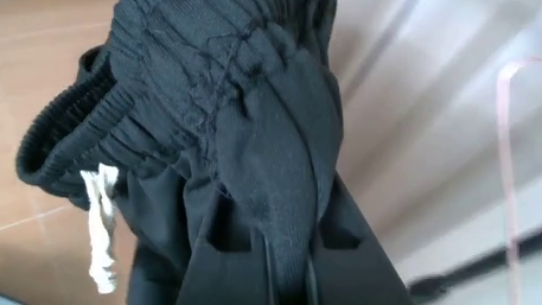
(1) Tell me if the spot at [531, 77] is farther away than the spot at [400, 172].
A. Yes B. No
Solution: B
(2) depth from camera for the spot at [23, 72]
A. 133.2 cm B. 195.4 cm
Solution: A
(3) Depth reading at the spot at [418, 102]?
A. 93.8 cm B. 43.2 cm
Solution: A
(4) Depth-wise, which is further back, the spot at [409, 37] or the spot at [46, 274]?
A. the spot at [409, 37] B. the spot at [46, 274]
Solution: B
